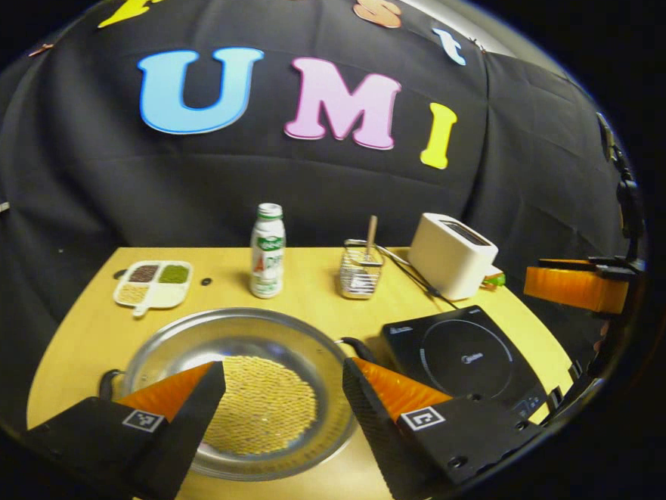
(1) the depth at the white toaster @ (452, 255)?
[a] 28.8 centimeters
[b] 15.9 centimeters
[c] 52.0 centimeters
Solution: [c] 52.0 centimeters
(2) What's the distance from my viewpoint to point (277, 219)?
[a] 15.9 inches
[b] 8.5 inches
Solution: [a] 15.9 inches
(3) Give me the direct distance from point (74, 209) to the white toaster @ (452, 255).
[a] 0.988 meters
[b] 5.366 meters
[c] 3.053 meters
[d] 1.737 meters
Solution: [a] 0.988 meters
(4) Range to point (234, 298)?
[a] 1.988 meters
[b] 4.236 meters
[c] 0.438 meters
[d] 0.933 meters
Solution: [c] 0.438 meters
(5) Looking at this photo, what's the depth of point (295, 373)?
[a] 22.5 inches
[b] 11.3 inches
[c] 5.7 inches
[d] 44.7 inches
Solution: [b] 11.3 inches
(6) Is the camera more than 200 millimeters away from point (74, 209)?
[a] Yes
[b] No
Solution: [a] Yes
